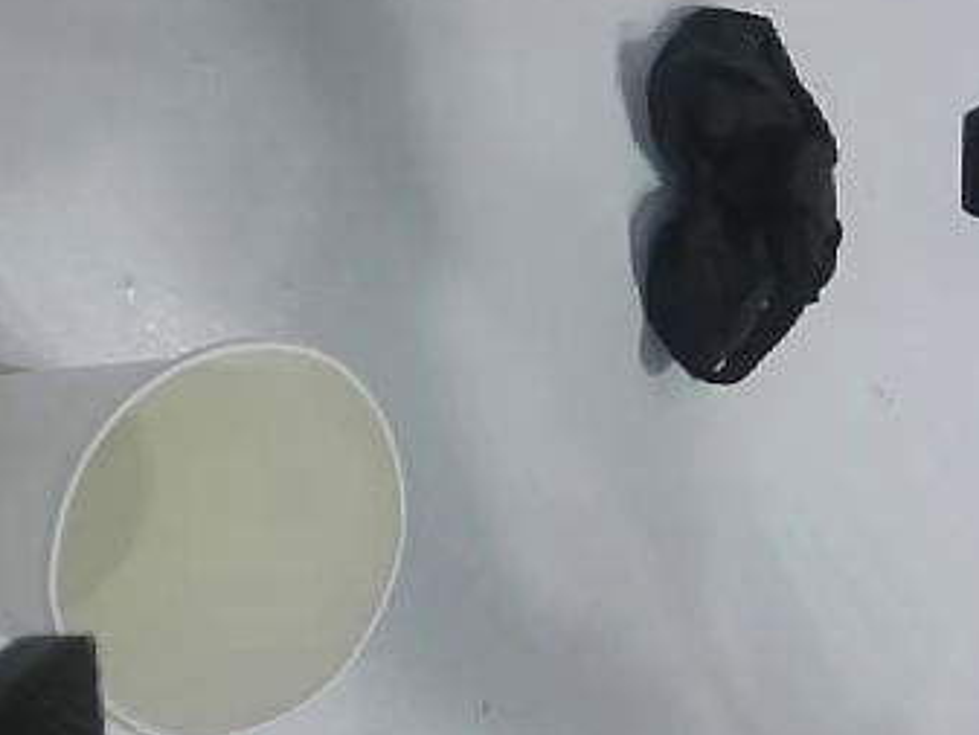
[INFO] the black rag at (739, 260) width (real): 54mm.
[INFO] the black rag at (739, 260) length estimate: 115mm.
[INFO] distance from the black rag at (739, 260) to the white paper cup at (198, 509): 195mm.
